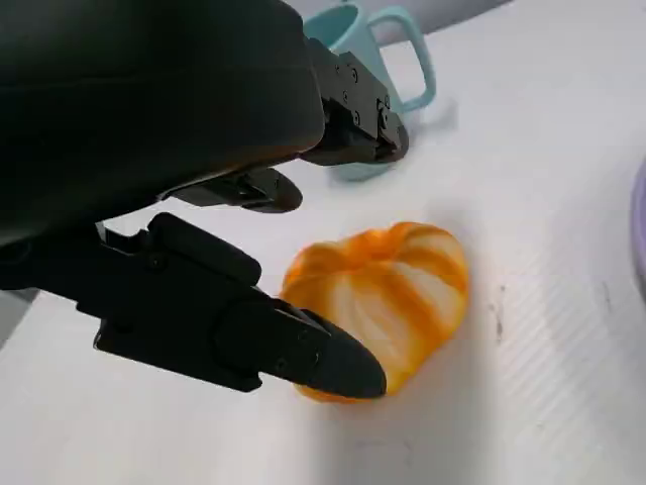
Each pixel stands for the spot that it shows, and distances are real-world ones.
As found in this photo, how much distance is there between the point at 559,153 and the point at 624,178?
0.131 feet

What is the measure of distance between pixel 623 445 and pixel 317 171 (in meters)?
0.277

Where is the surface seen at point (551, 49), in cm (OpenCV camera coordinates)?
(16.7, -14.7, 29.5)

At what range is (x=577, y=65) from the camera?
27.1cm

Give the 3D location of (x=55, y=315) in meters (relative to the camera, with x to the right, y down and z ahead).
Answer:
(-0.309, 0.081, 0.445)

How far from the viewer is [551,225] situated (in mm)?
207

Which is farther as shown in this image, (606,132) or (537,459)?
(606,132)

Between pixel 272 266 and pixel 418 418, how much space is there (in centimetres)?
16.2

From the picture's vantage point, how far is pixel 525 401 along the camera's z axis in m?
0.163

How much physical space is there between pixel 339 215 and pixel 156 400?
7.26 inches

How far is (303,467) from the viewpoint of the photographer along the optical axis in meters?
0.193

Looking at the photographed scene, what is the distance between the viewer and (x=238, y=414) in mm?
232

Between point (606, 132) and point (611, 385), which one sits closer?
point (611, 385)

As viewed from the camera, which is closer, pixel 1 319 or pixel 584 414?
pixel 584 414

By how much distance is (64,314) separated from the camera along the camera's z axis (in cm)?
43.5

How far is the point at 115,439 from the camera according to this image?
0.894 feet

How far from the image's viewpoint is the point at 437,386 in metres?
0.185
